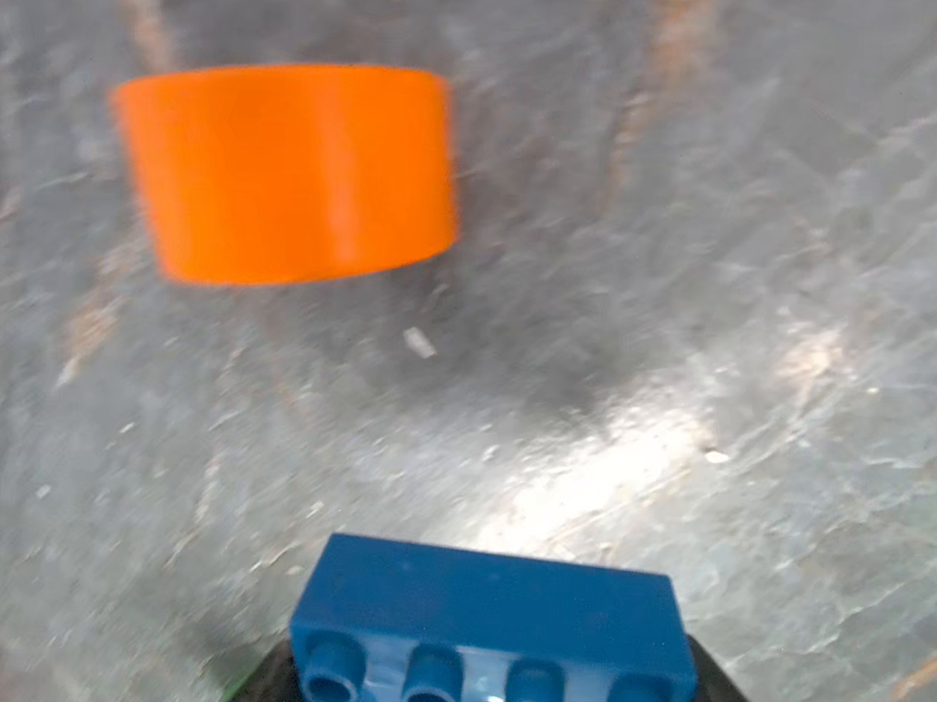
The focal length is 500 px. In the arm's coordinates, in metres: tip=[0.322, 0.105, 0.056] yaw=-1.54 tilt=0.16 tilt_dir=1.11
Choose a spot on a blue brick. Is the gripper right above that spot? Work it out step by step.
Blue brick: pixel (484, 599)
Where the gripper would land: (489, 664)
Offset right in the image: about 0.000 m
Offset up in the image: about 0.020 m
Image right, in the arm's axes = (cos(yaw), sin(yaw)) = (cos(-1.54), sin(-1.54)) = (0.031, -1.000)
Image up, in the arm's axes = (-sin(yaw), cos(yaw)) = (1.000, 0.031)
Move = offset right * image right + offset up * image up = 0.000 * (0.031, -1.000) + 0.020 * (1.000, 0.031) = (0.020, 0.001) m
New position = tip + move = (0.322, 0.105) + (0.020, 0.001) = (0.342, 0.106) m
Distance to move = sqrt(0.020^2 + 0.001^2) = 0.02002 m
Lined up (within 0.02 m)? 0.02002 >= 0.02, so no
